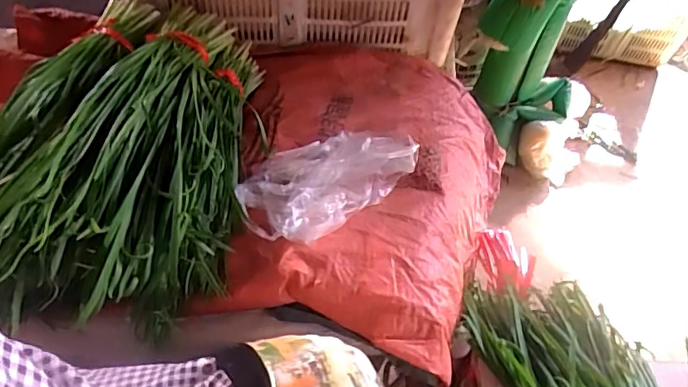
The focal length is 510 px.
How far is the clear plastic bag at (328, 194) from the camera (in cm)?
63.2
